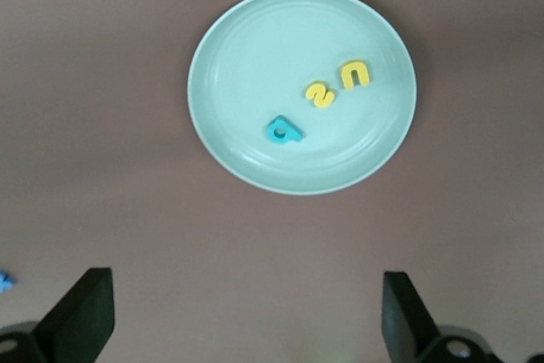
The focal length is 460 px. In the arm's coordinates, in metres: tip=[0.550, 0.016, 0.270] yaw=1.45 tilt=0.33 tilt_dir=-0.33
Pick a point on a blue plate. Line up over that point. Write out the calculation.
Blue plate: at (283, 52)
Spot straight below the gripper: (287, 53)
Error right in the image ≈ -0.003 m
Error up in the image ≈ 0.001 m
Image right, in the arm's axes = (cos(yaw), sin(yaw)) = (cos(1.45), sin(1.45)) = (0.121, 0.993)
Image up, in the arm's axes = (-sin(yaw), cos(yaw)) = (-0.993, 0.121)
Move = error right × image right + error up × image up = -0.003 × (0.121, 0.993) + 0.001 × (-0.993, 0.121) = (-0.001, -0.003) m
Goal = tip + move = (0.550, 0.016) + (-0.001, -0.003) = (0.549, 0.013) m
Length of the move = √((-0.001)² + (-0.003)²) = 0.003 m
Lined up to begin with (within 0.02 m)? 0.003 < 0.02, so yes
